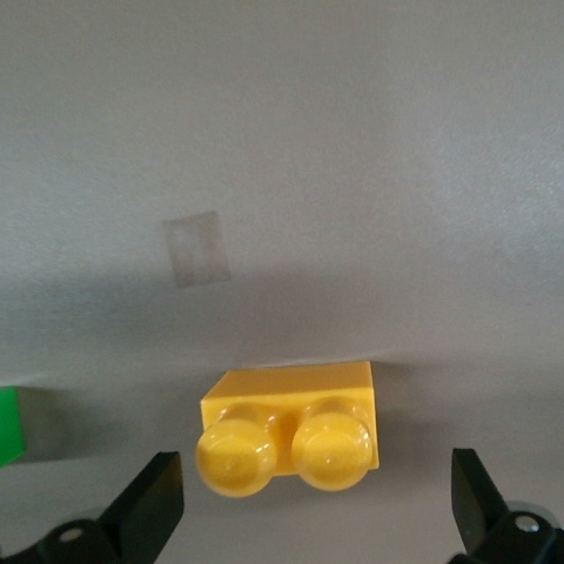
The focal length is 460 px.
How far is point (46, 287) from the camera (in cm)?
19.1
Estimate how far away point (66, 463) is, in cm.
19.7
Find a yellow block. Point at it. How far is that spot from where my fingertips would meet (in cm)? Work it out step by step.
Where the fingertips would meet: at (319, 459), depth ≈ 16.4 cm
Yellow block: at (291, 427), depth ≈ 16.0 cm
Forward = object depth - fingertip depth = 16.0 - 16.4 = -0.4 cm
Right of the fingertips ≈ -0.9 cm
Down from the fingertips ≈ -1.3 cm
Straight-line distance = √(forward² + right² + down²) = √((-0.4)² + (-0.9)² + (-1.3)²) = 1.6 cm
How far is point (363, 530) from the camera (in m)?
0.202
